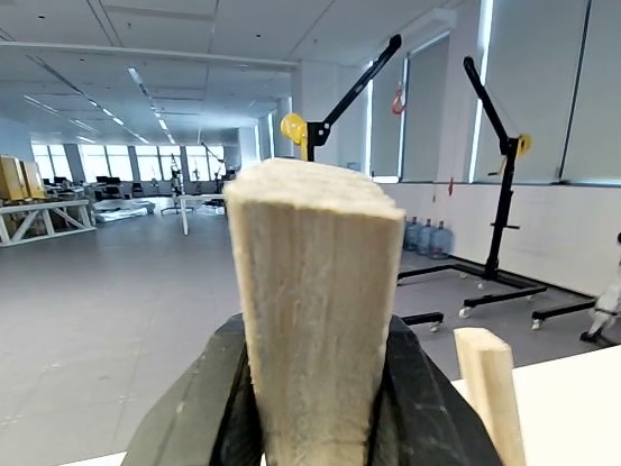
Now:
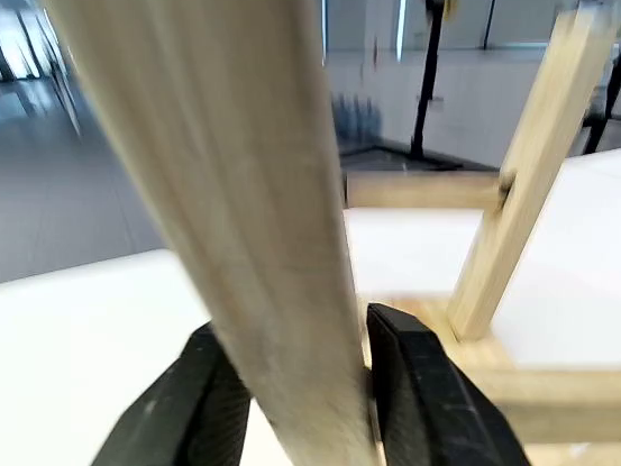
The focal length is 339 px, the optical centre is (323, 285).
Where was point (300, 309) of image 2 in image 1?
moved
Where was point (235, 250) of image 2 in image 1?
moved
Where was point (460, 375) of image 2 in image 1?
on the gripper
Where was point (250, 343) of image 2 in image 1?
moved
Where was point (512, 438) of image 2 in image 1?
on the gripper
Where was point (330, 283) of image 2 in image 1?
moved
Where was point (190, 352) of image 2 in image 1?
on the gripper
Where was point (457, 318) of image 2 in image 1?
out of view
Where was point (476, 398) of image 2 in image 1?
on the gripper
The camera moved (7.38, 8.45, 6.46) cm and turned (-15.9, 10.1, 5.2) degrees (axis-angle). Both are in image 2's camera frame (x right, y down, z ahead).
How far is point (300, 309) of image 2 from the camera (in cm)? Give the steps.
Match in image 1: it moved, so can't triangulate
Estimated depth ≈ 6.0 cm
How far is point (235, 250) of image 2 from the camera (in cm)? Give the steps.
Match in image 1: it moved, so can't triangulate
Estimated depth ≈ 5.5 cm
